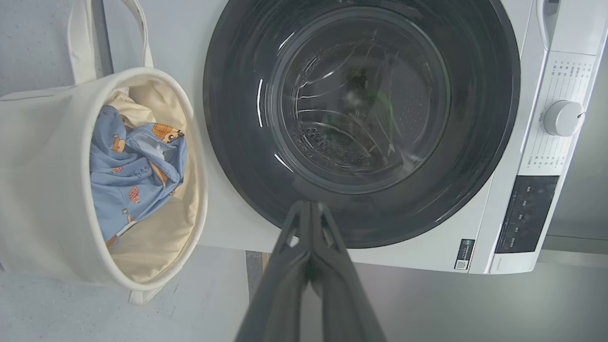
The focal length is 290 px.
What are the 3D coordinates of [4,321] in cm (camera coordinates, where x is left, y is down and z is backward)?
(41.7, 20.8, -39.1)

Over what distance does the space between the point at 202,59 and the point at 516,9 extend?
50.0 cm

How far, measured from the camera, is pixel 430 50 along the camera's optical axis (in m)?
0.440

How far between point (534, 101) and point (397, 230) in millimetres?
310

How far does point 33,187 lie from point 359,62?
46.3 centimetres

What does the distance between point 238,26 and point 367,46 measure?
0.676ft

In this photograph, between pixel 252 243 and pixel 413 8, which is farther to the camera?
pixel 252 243

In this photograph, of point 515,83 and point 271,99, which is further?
point 271,99

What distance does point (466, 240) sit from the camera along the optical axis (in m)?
0.522

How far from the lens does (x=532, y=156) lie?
0.475m

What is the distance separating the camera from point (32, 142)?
30.0cm

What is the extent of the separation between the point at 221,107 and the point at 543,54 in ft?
1.711

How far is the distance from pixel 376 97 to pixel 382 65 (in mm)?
53

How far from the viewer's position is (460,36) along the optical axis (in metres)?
0.411

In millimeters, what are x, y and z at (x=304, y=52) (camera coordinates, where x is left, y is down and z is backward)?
(-1, -203, -496)

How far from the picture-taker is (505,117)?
41.7cm

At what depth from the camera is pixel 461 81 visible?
0.431m

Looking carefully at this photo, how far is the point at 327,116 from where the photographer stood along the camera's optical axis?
521 mm

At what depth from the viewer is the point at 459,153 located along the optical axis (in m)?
0.447

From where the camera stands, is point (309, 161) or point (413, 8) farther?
point (309, 161)

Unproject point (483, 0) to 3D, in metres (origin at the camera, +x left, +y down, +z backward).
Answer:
(-0.248, -0.236, -0.383)
